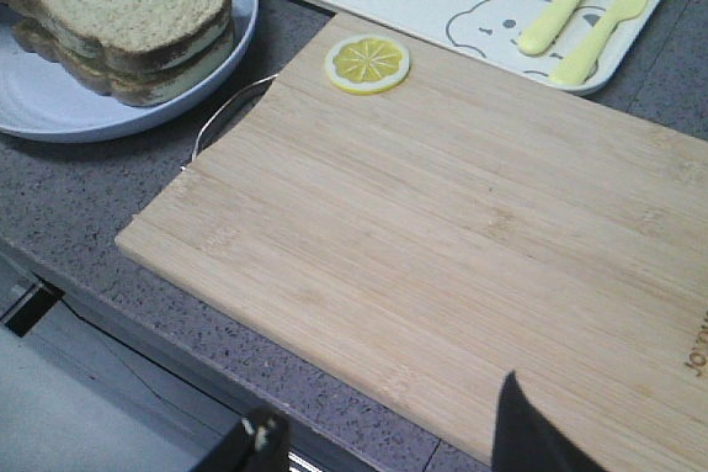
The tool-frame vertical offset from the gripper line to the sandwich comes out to 0.071 metres up.
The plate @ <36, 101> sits 0.430 metres from the gripper's fingertips.
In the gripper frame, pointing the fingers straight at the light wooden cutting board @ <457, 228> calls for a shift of 0.042 metres to the right and 0.022 metres down.
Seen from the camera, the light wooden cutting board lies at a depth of 0.345 metres.
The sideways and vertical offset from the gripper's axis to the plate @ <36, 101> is 0.246 metres to the left and 0.038 metres up.
